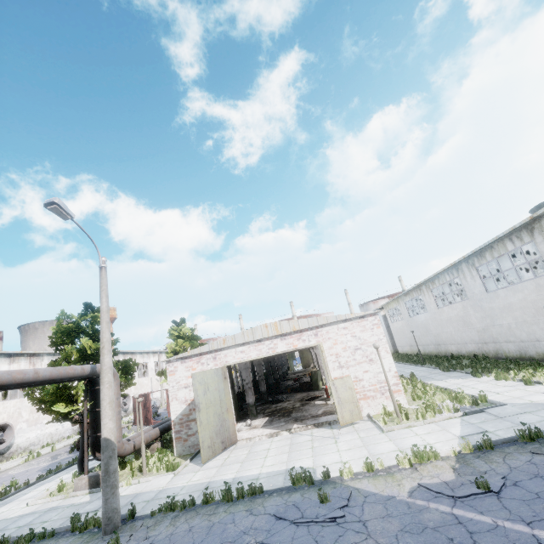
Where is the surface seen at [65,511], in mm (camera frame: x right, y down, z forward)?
(-8031, 9285, 10555)

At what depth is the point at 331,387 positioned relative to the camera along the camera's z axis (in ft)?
43.7

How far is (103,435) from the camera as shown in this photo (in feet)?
28.8

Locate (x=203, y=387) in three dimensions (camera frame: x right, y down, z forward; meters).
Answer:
(-3.40, 5.72, 13.50)

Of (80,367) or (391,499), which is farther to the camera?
(80,367)

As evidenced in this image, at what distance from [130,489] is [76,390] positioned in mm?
5710

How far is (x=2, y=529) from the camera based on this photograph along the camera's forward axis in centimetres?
1022

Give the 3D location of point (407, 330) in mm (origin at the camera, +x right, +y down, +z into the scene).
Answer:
(18660, 8014, 37438)

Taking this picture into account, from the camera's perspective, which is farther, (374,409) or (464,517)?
(374,409)

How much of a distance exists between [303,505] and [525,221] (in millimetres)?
18136

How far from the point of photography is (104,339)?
9.75 m

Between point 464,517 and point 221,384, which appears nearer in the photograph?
point 464,517

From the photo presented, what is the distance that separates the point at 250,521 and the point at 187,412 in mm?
9172

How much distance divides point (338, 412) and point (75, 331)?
15241 mm

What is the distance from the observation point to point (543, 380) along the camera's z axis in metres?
12.4

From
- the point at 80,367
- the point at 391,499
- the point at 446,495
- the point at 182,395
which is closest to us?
the point at 446,495

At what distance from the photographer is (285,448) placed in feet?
39.4

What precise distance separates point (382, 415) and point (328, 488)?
5.46 m

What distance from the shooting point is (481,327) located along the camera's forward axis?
21938mm

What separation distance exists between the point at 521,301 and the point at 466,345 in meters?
8.78

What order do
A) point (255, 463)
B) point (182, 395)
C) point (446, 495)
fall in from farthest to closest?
1. point (182, 395)
2. point (255, 463)
3. point (446, 495)

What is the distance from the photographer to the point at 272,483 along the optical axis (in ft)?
29.3

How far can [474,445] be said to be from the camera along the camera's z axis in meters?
8.13
